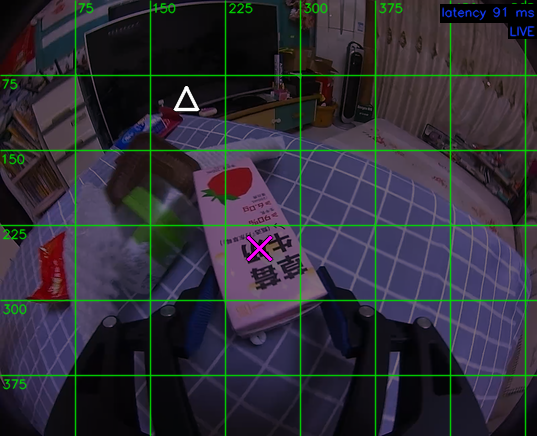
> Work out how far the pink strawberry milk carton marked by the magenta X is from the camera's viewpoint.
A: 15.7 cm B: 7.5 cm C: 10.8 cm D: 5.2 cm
C: 10.8 cm
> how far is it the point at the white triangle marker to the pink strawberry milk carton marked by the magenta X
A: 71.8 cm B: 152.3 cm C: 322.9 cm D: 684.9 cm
B: 152.3 cm
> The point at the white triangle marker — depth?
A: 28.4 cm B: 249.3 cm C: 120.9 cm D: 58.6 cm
C: 120.9 cm
